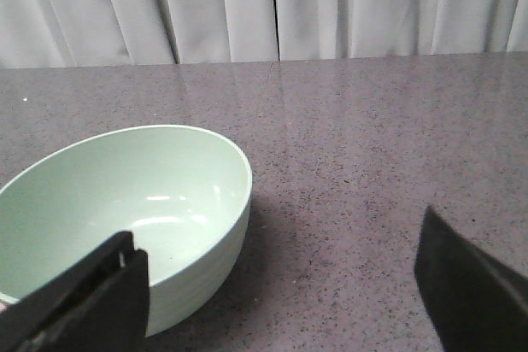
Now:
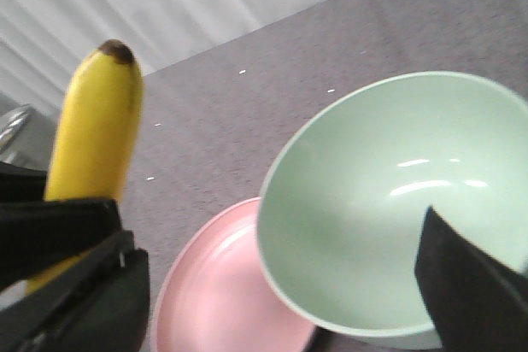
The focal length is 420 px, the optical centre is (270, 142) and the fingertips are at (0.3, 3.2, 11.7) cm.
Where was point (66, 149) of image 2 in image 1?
out of view
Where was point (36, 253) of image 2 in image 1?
out of view
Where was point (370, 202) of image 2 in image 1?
[110, 225]
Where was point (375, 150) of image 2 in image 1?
[132, 181]
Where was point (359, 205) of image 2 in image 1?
[98, 226]
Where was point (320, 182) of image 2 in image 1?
[69, 198]
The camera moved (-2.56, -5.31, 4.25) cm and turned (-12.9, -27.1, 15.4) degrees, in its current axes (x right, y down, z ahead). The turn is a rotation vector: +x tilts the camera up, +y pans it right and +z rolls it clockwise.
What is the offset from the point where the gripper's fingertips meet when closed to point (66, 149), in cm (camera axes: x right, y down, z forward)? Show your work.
Same point in image 1: out of view, so can't triangulate
Depth ≈ 18.1 cm
Right of the camera = (x − centre x) × depth / focal length = (66 − 270) × 18.1 / 420 = -8.8 cm
Down from the camera = (y − centre y) × depth / focal length = (149 − 142) × 18.1 / 420 = 0.3 cm
Offset = (right, down, depth) − fingertips = (-8.8, 0.3, 18.1) − (0.3, 3.2, 11.7) = (-9.1, -2.9, 6.4) cm
Would the fingertips close on that exact spot? no
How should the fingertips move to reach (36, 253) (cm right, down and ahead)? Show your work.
Same point in image 1: out of view, so can't triangulate
Depth ≈ 17.2 cm
Right of the camera = (x − centre x) × depth / focal length = (36 − 270) × 17.2 / 420 = -9.6 cm
Down from the camera = (y − centre y) × depth / focal length = (253 − 142) × 17.2 / 420 = 4.5 cm
Offset = (right, down, depth) − fingertips = (-9.6, 4.5, 17.2) − (0.3, 3.2, 11.7) = (-9.9, 1.3, 5.5) cm
Would the fingertips close on that exact spot? no
